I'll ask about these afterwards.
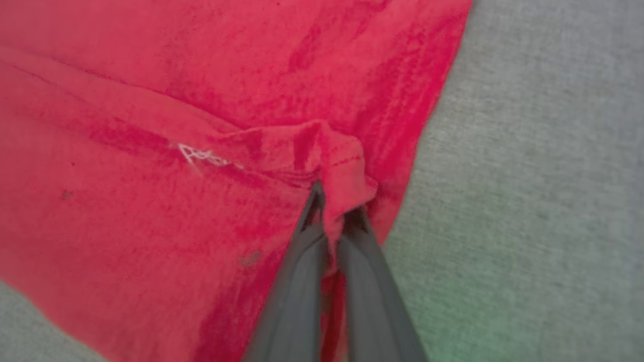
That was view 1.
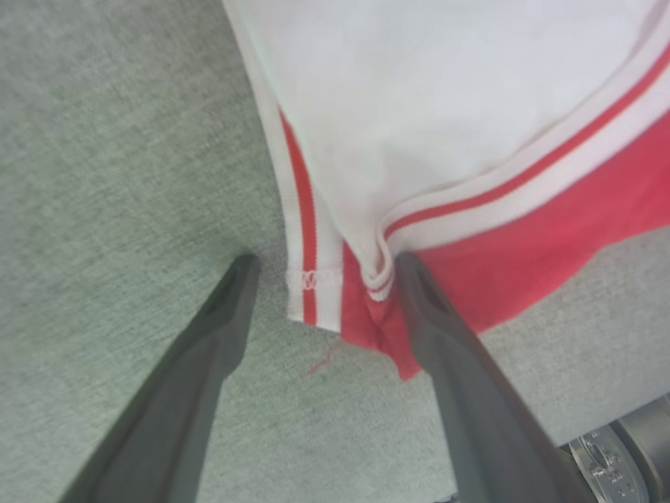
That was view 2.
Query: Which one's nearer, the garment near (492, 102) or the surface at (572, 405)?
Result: The garment near (492, 102) is in front.
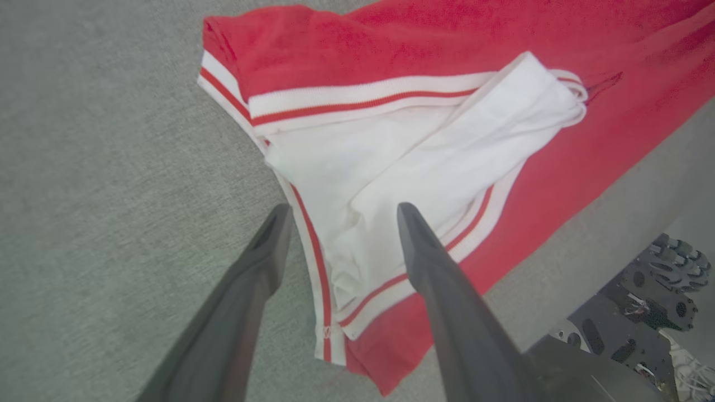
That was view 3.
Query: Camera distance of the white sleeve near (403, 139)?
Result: I'd say 13.5 cm.
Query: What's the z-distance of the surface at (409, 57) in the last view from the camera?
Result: About 14.3 cm.
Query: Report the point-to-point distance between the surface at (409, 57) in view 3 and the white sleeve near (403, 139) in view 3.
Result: Estimated: 4.6 cm.
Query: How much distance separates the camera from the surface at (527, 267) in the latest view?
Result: Roughly 16.8 cm.
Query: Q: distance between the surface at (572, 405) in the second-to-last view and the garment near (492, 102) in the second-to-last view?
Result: My estimate is 13.5 cm.
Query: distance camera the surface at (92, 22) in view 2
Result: I'd estimate 6.8 cm.
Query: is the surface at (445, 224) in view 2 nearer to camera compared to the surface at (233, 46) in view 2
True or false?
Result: false
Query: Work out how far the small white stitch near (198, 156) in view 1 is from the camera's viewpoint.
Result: Depth: 10.4 cm.
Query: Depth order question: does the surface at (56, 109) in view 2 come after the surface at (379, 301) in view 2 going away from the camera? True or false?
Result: false
